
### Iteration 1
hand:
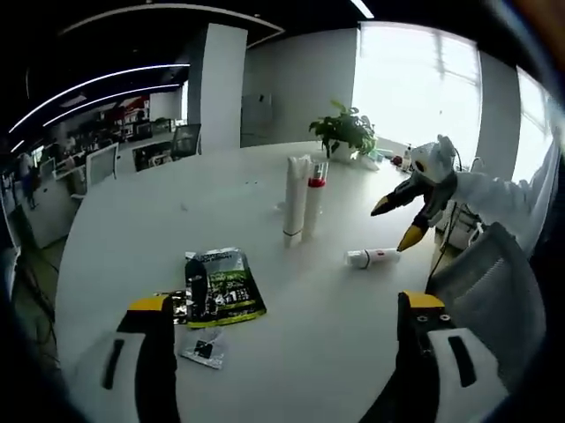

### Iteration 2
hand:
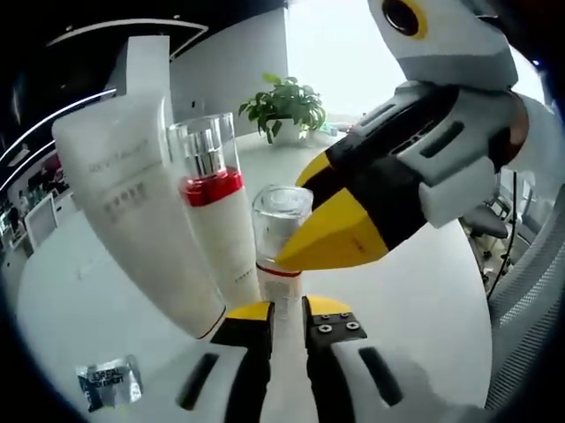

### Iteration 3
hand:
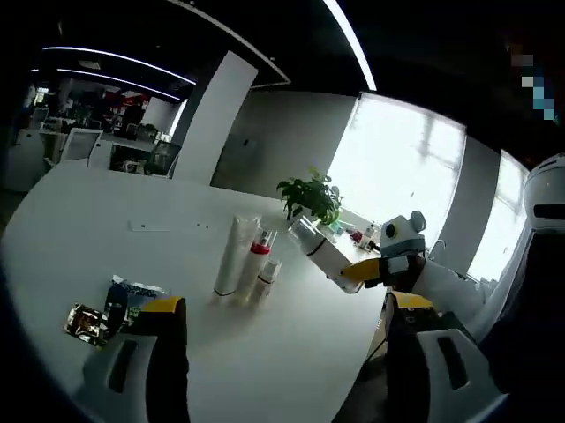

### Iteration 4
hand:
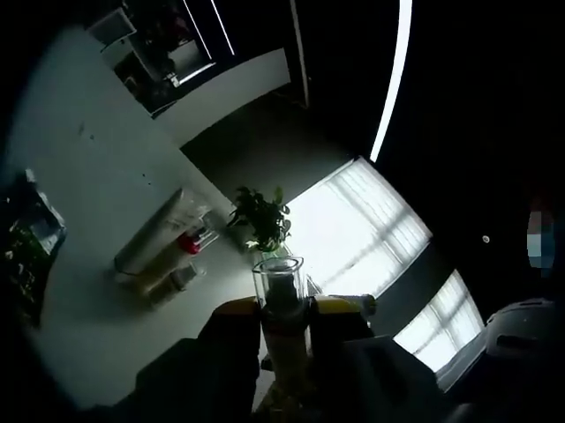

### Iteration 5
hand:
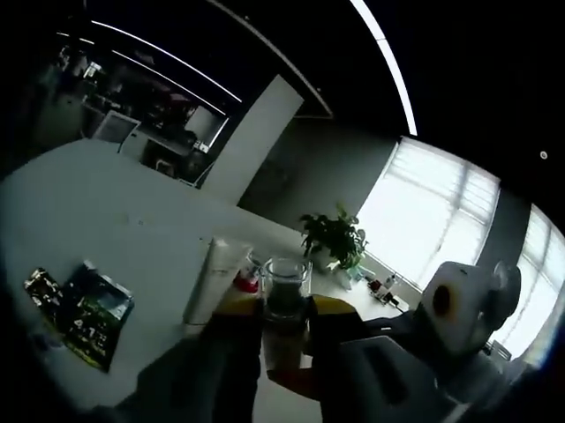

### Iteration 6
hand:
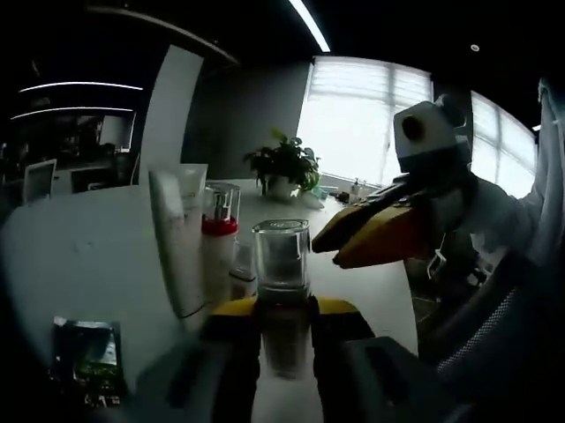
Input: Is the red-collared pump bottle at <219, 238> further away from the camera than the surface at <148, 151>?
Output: no
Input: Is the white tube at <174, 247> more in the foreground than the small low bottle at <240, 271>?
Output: yes
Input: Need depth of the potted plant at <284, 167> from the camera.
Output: 0.87m
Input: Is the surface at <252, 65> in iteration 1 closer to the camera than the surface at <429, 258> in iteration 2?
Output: no
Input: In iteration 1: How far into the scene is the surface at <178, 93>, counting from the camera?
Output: 4.12m
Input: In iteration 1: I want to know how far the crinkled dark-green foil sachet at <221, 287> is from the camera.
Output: 0.26m
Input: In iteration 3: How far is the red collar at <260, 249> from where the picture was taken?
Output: 0.32m
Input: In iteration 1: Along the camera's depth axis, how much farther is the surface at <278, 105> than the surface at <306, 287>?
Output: 2.65m
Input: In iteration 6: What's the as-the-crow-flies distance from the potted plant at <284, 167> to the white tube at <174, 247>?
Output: 0.78m
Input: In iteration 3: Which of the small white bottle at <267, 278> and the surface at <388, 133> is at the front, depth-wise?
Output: the small white bottle at <267, 278>
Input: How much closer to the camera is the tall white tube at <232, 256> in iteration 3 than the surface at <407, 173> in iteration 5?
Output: 1.90m
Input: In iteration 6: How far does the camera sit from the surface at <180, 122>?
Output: 2.24m
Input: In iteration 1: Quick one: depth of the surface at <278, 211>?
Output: 0.49m
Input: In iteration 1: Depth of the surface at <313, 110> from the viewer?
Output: 2.55m
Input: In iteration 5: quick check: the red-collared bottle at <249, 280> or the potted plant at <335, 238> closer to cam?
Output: the red-collared bottle
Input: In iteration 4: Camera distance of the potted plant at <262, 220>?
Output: 0.94m
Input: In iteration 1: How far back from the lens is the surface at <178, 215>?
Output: 0.44m
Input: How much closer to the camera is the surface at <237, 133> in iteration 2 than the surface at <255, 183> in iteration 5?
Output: 1.25m
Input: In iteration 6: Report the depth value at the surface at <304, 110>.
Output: 2.33m
